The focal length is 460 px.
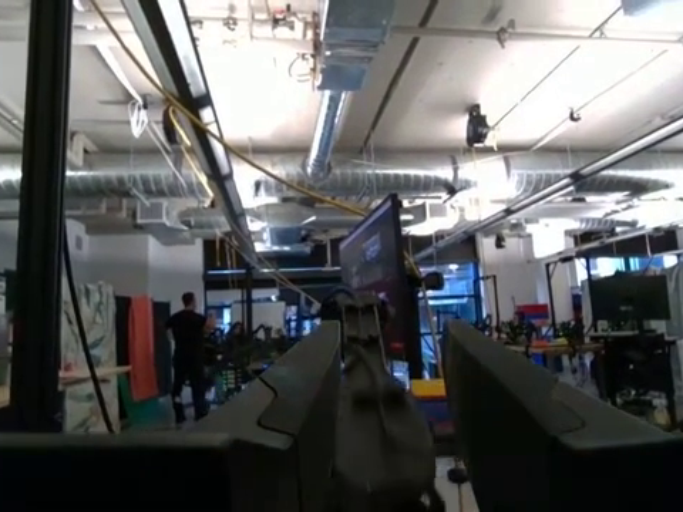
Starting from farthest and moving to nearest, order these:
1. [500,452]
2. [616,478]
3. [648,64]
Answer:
[648,64] > [500,452] > [616,478]

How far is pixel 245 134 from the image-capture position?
423.8 cm

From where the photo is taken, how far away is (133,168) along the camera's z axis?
14.169 feet

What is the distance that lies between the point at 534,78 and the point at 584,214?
2.50 m

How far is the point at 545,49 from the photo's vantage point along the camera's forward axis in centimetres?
340.0

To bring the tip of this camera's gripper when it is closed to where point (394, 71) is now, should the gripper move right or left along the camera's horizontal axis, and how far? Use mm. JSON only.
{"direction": "right", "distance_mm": 405}

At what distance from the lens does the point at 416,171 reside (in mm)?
4683

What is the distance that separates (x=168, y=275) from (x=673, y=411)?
5.40 meters

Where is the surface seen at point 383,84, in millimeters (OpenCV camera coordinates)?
(343, -1402, 3784)

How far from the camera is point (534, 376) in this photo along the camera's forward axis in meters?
0.07

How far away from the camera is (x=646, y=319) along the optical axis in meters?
4.10

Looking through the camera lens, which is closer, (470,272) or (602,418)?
(602,418)

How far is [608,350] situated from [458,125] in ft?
8.43

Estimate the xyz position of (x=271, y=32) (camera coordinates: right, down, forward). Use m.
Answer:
(-0.442, -1.406, 2.906)

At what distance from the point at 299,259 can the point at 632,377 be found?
12.345 feet

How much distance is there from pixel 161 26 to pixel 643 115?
14.107ft

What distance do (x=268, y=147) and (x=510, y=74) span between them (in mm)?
2242

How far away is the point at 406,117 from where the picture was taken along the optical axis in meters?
4.27

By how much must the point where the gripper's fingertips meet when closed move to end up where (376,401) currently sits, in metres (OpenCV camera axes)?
(0.010, 0.074, 0.187)

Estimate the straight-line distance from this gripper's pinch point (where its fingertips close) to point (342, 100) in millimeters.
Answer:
3397

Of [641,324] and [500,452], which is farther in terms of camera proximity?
[641,324]

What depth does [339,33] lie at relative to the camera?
246.4cm

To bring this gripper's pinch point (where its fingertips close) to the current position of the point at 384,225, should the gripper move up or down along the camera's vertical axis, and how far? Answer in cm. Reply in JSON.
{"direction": "up", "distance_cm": 8.9}

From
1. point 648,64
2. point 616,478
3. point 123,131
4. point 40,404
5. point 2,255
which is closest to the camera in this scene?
point 616,478

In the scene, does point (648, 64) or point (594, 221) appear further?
point (594, 221)

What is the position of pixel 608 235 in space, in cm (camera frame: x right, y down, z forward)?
(324.1, -25.1, 555.5)

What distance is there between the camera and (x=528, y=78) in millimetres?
3736
